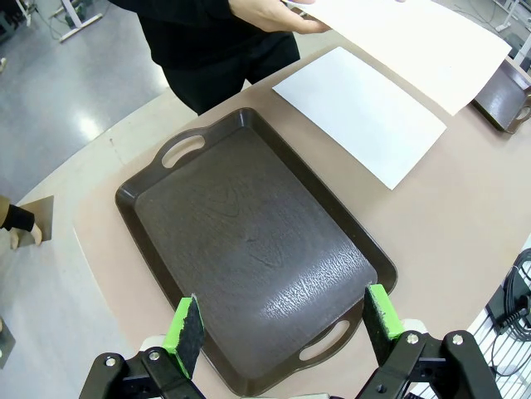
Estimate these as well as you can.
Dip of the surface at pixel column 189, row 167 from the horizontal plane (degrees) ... 1
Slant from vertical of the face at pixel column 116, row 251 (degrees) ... 90
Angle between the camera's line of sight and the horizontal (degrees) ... 68
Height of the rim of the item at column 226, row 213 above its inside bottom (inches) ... 0.8
